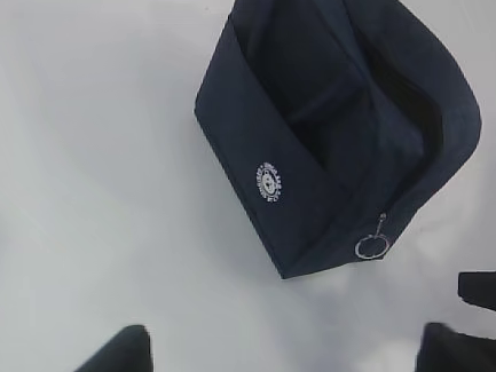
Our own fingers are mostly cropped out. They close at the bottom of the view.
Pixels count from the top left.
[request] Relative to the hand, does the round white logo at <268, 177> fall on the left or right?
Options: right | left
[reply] left
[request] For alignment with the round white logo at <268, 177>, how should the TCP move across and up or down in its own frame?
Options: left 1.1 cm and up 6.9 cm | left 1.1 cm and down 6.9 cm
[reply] left 1.1 cm and down 6.9 cm
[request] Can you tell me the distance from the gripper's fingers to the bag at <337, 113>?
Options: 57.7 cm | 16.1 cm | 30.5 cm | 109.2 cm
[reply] 30.5 cm
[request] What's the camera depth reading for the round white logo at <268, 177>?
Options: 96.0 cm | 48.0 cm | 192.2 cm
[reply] 48.0 cm
